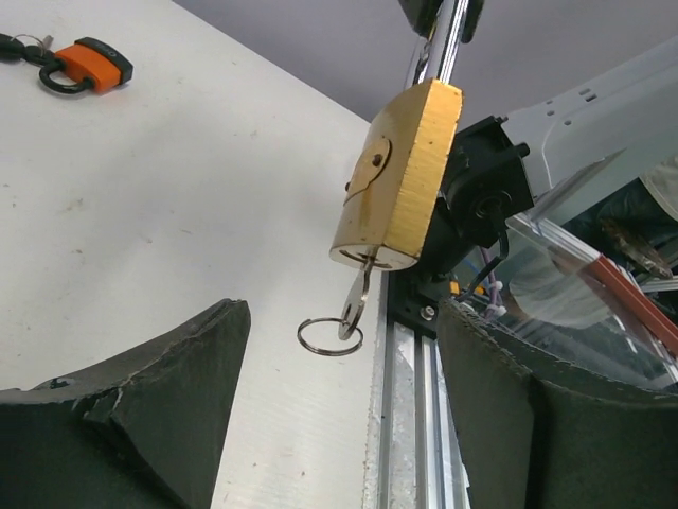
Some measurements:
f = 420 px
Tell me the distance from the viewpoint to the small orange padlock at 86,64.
13.3 in
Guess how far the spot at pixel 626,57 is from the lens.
22.3 in
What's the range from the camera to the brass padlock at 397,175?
3.5 in
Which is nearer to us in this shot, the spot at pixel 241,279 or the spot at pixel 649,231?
The spot at pixel 241,279
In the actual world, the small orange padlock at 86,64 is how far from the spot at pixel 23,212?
6.3 in
